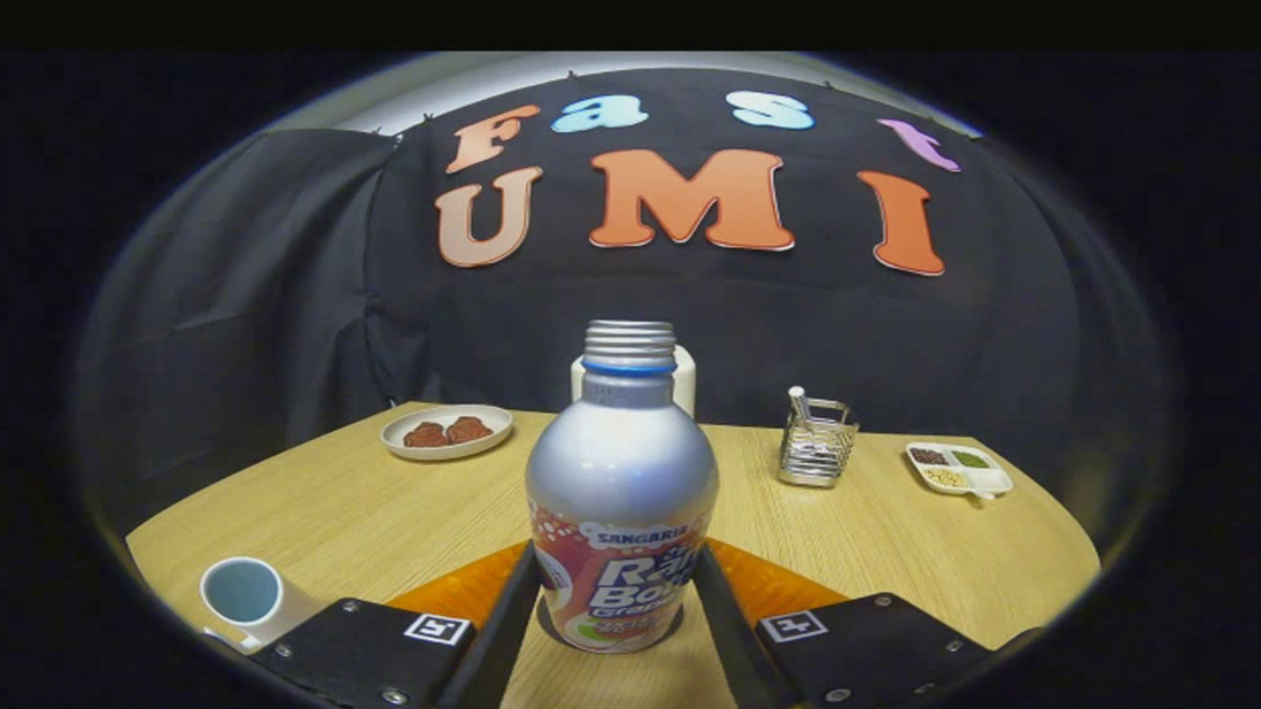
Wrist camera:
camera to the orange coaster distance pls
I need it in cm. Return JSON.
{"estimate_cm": 9.9}
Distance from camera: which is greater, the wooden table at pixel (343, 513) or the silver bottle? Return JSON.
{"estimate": "wooden table"}
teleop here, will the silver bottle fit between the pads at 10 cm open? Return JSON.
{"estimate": true}
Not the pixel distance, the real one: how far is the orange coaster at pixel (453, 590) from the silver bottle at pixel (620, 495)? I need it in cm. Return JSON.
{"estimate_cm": 6.7}
